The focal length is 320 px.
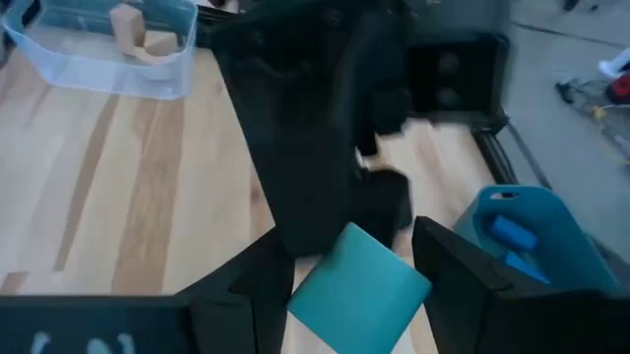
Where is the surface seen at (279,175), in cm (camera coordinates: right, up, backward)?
(-1.1, 0.1, -8.8)

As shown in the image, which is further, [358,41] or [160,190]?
[160,190]

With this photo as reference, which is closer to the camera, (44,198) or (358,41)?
(358,41)

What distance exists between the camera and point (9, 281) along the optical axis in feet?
0.96

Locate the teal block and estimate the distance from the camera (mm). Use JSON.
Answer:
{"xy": [359, 285], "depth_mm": 80}

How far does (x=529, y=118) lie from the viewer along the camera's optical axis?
243.0 centimetres

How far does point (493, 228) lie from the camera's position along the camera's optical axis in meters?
0.45

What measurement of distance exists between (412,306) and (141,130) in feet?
1.44

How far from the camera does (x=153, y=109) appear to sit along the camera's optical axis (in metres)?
0.44

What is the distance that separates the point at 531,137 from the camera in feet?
7.52

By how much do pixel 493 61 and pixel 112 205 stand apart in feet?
1.27

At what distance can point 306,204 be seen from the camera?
0.08m

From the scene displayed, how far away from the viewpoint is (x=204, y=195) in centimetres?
38.8

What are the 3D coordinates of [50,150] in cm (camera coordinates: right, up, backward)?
(-31.9, 3.2, -37.1)

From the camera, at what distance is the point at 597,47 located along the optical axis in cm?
356.0

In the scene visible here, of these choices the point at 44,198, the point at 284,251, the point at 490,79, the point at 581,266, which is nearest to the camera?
the point at 284,251

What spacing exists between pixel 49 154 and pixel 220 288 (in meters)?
0.43
